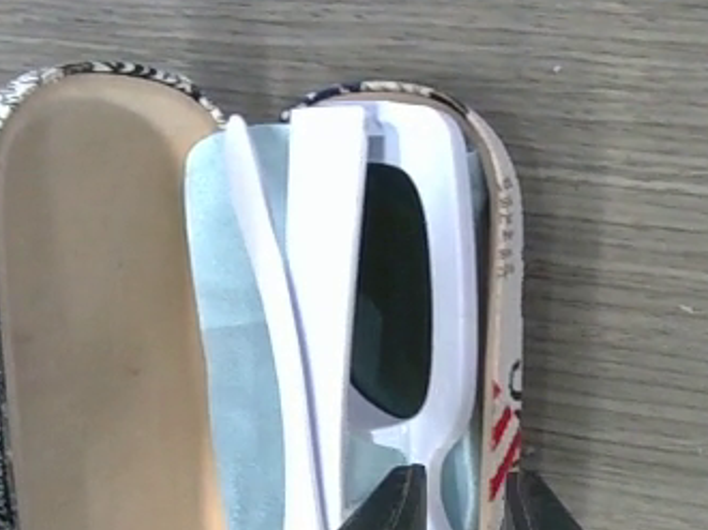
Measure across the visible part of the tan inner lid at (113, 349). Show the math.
Actual size ≈ 3.6 cm
Opposite edges: (5, 353), (200, 347)
Size in the image = √((200 − 5)² + (353 − 347)²) = 195 px
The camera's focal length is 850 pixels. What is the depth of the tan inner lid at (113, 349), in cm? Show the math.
Distance = focal length × actual size ÷ size in the image = 850 × 3.6 ÷ 195 = 15.7 cm
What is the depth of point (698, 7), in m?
0.158
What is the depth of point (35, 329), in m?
0.149
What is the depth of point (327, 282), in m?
0.151
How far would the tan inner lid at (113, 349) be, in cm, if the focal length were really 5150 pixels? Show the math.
Distance = focal length × actual size ÷ size in the image = 5150 × 3.6 ÷ 195 = 95.1 cm
